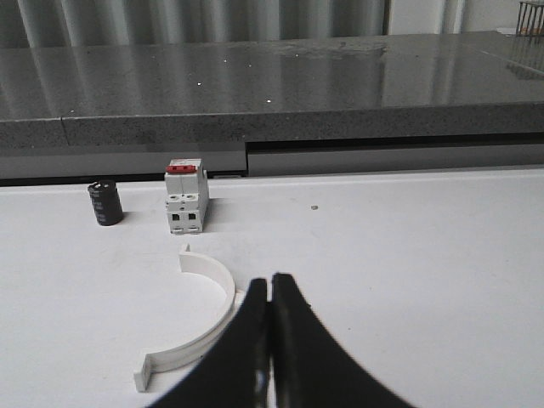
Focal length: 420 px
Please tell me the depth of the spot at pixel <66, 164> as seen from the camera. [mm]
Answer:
around 581 millimetres
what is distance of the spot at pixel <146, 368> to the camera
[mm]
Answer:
around 299 millimetres
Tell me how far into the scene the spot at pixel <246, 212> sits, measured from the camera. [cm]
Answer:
around 50.4 centimetres
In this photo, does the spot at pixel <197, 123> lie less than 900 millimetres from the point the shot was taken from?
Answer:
yes
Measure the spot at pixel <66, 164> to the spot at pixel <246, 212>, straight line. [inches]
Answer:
around 10.7 inches
